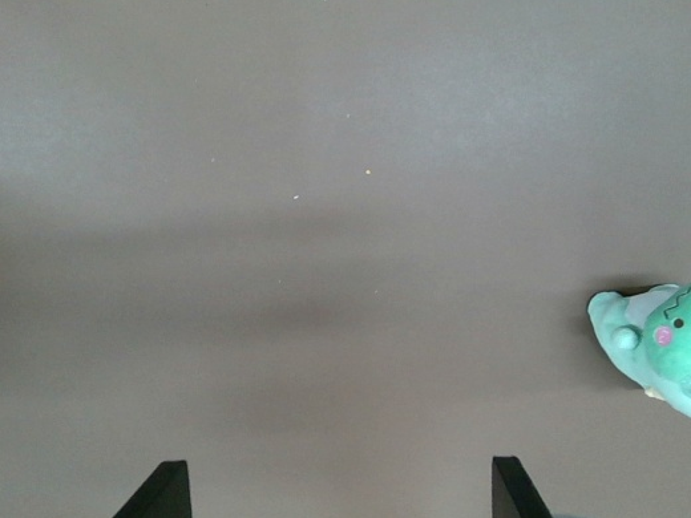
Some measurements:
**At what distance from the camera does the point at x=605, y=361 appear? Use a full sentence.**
The point at x=605, y=361 appears at a camera distance of 58 cm.

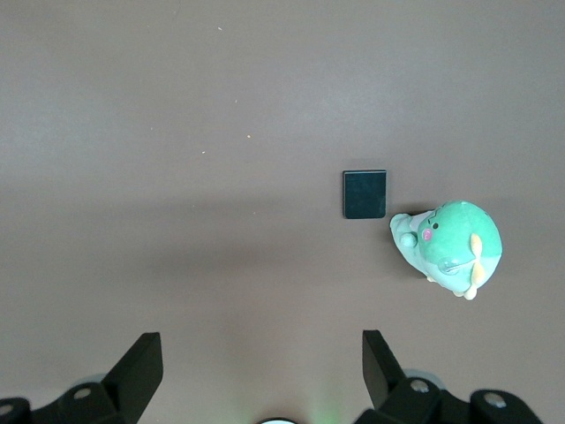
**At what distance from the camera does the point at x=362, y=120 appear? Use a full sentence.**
The point at x=362, y=120 appears at a camera distance of 58 cm.

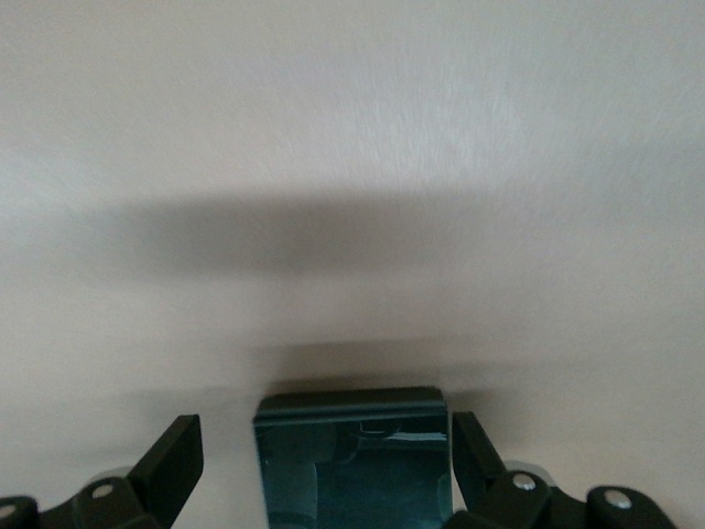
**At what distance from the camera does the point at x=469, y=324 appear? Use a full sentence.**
The point at x=469, y=324 appears at a camera distance of 16 cm.

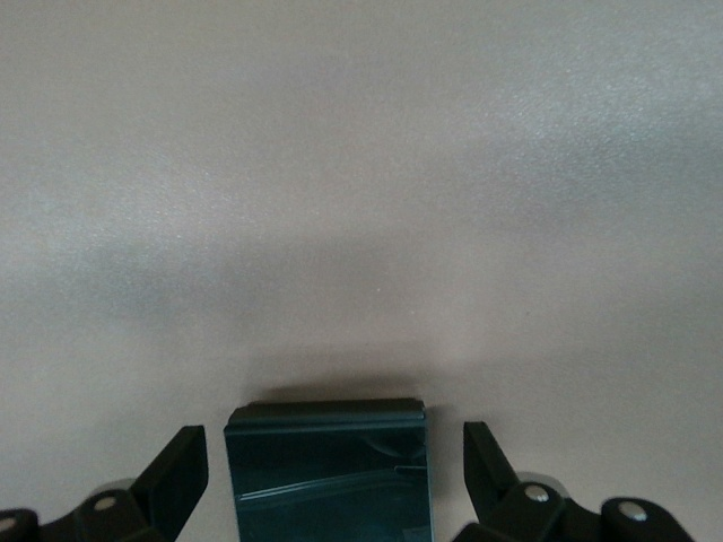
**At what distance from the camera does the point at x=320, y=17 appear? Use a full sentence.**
The point at x=320, y=17 appears at a camera distance of 14 cm.

